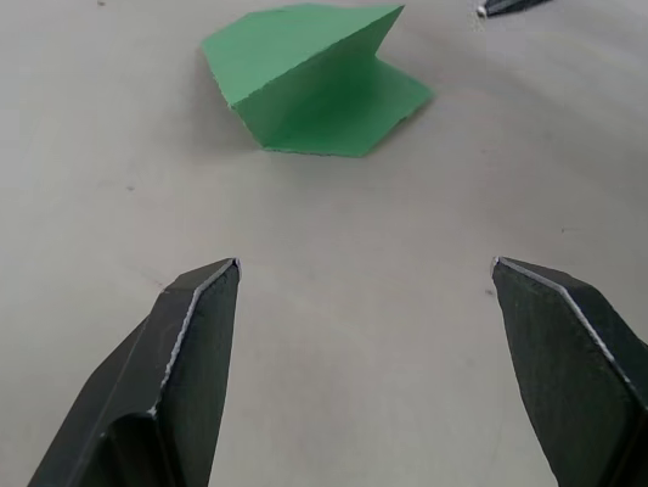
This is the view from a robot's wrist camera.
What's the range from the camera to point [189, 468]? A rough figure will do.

From the viewpoint of this photo, point [189, 468] is 64 mm away.

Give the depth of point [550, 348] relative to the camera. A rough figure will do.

The distance between the lens and point [550, 348] is 75 mm.

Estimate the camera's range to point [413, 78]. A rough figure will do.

The camera sees point [413, 78] at a depth of 234 mm.

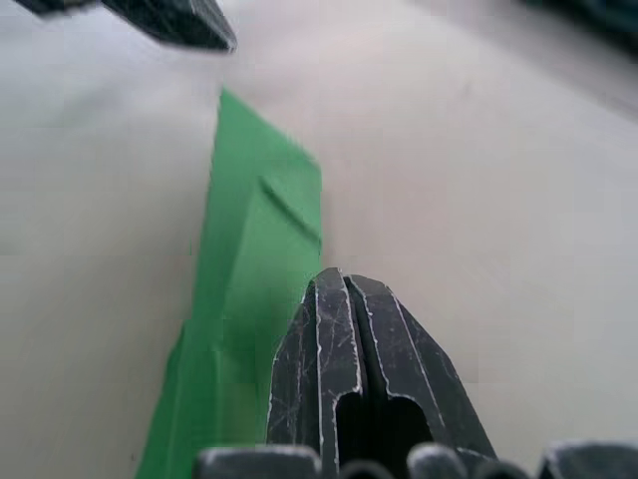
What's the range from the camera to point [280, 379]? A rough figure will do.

From the viewpoint of this photo, point [280, 379] is 63 mm away.

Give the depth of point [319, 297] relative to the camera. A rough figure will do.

The distance between the lens and point [319, 297] is 77 mm.

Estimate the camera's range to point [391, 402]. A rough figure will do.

The camera sees point [391, 402] at a depth of 58 mm.

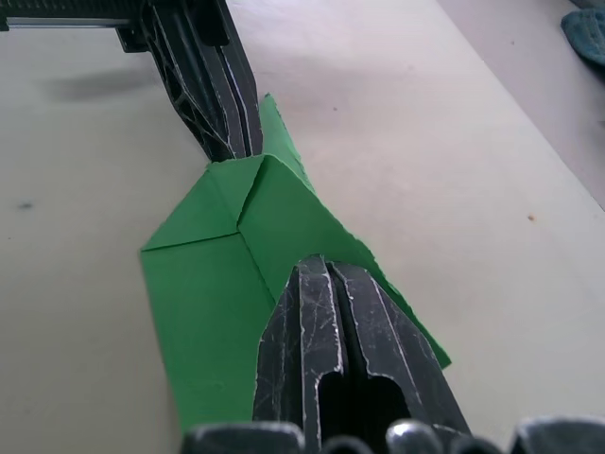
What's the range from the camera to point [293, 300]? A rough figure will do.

From the viewpoint of this photo, point [293, 300] is 71 mm away.

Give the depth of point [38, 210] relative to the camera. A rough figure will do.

The distance between the lens and point [38, 210] is 128 mm.

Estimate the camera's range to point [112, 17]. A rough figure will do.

The camera sees point [112, 17] at a depth of 130 mm.

